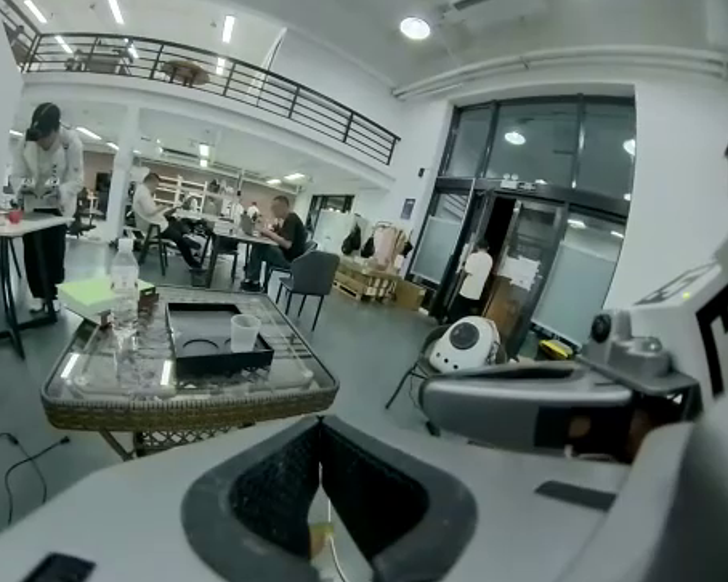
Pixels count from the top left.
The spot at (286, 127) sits 147.1 inches from the camera.
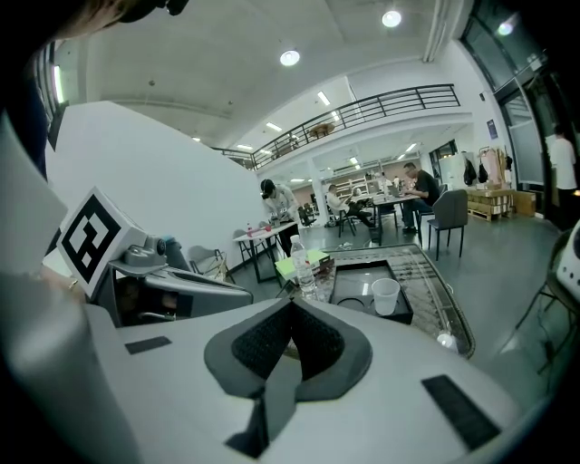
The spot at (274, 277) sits 78.4 inches from the camera.
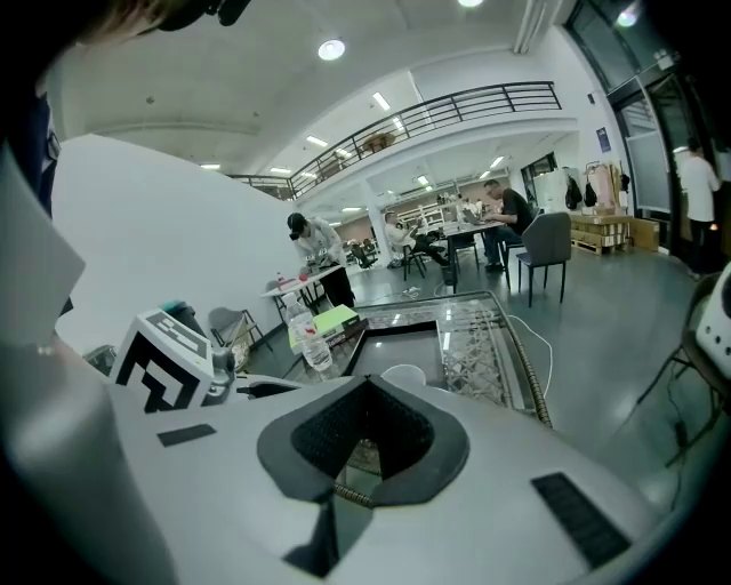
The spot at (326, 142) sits 148.5 inches from the camera.
